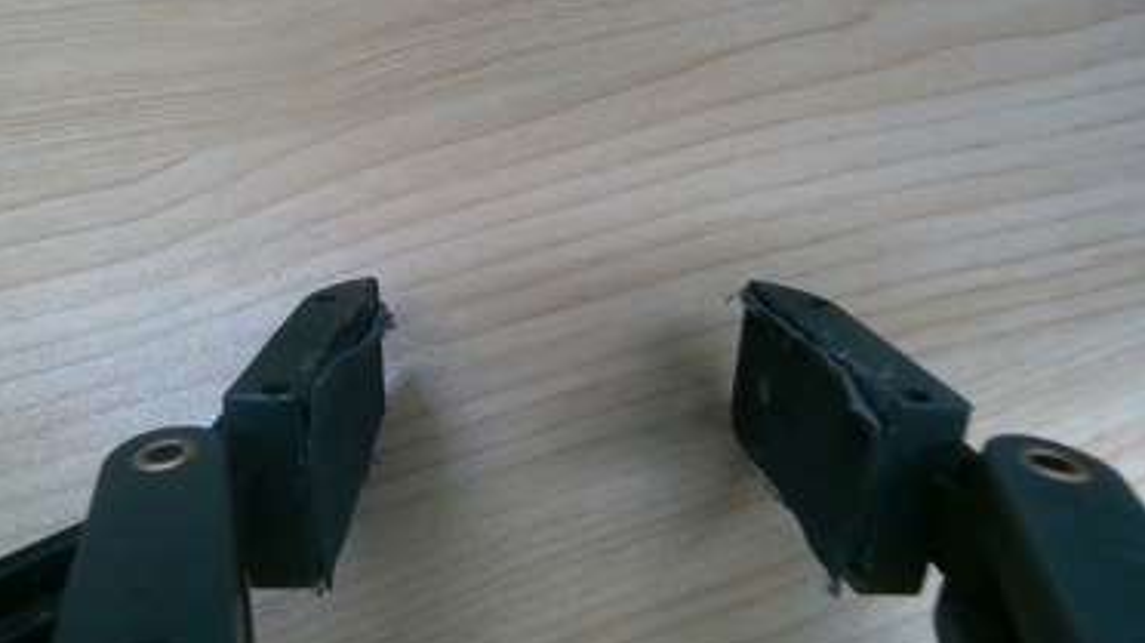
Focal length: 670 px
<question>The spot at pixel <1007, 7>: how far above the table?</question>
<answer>0.0 inches</answer>
